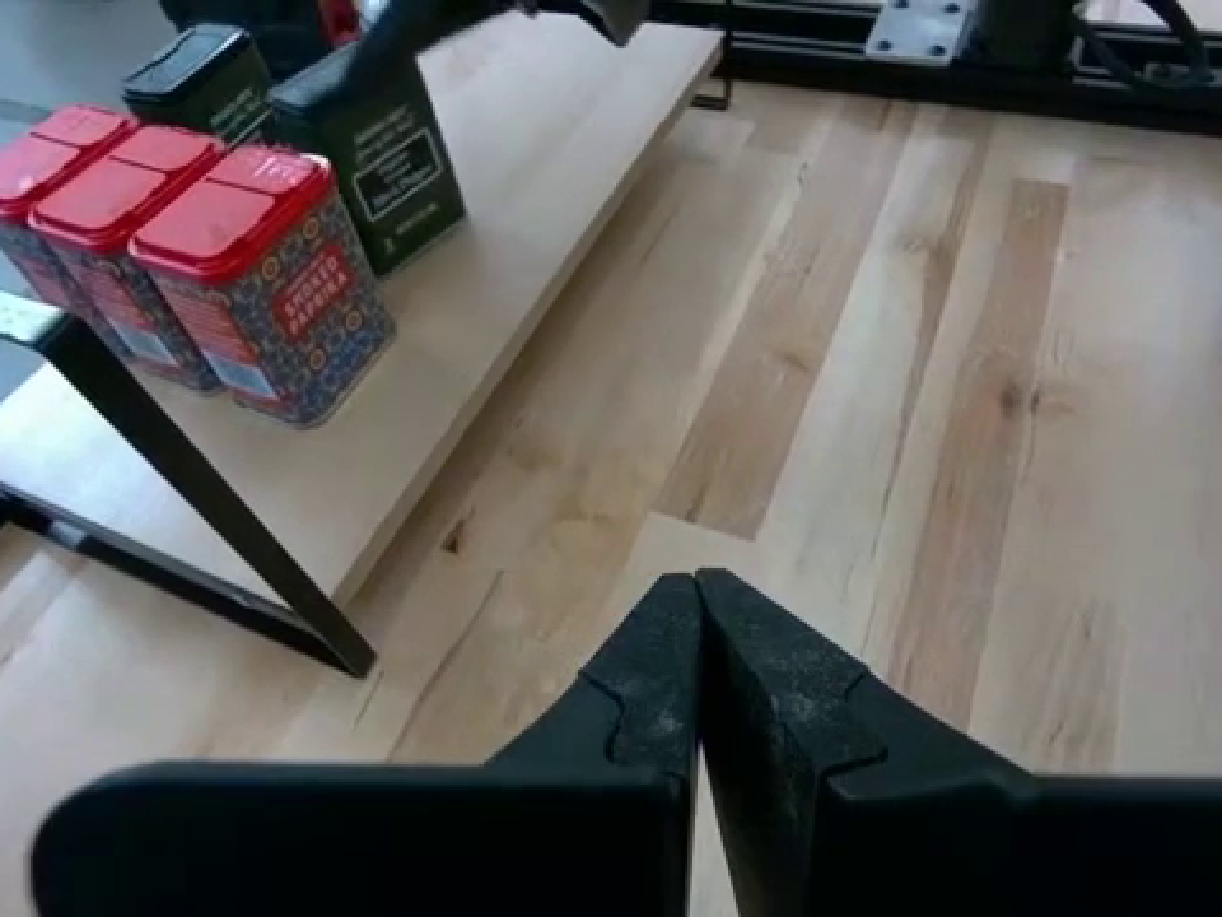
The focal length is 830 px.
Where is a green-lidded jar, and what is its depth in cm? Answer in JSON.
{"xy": [367, 128], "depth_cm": 33.0}
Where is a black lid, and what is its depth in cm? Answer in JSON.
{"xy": [210, 42], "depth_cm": 35.1}
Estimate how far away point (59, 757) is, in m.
0.300
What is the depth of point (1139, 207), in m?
0.417
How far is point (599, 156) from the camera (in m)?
0.415
